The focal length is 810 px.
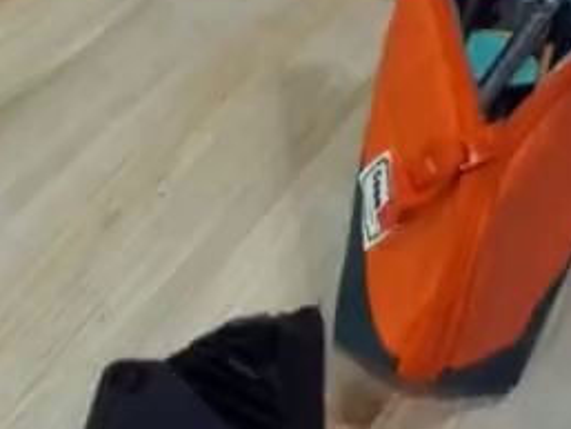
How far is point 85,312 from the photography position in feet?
1.100

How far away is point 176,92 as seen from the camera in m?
0.410

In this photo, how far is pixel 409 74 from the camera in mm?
313

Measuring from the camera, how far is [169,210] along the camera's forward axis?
36.7 centimetres

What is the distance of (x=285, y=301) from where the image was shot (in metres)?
0.339

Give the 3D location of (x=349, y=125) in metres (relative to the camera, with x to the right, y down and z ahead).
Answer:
(0.032, -0.043, 0.399)

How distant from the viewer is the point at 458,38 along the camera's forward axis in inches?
11.60

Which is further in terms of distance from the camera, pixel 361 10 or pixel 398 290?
pixel 361 10

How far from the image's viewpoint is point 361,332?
0.317 metres

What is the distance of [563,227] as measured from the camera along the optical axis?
0.306 meters

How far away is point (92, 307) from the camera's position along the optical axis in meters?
0.337

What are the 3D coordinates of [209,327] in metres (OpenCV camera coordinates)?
(-0.031, 0.047, 0.332)

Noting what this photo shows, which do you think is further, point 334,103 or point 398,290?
point 334,103

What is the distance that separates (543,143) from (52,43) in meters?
0.265

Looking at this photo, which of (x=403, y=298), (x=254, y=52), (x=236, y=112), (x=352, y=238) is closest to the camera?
(x=403, y=298)

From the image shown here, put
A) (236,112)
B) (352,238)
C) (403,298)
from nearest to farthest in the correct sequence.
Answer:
(403,298)
(352,238)
(236,112)

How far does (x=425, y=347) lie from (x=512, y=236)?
0.050m

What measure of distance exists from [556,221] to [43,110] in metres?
0.247

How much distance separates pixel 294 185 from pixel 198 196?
0.044m

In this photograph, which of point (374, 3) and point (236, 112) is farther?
point (374, 3)

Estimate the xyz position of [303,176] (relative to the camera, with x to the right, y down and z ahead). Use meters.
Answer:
(0.009, -0.017, 0.380)

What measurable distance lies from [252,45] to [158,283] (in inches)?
5.92

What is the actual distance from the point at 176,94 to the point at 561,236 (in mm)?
202
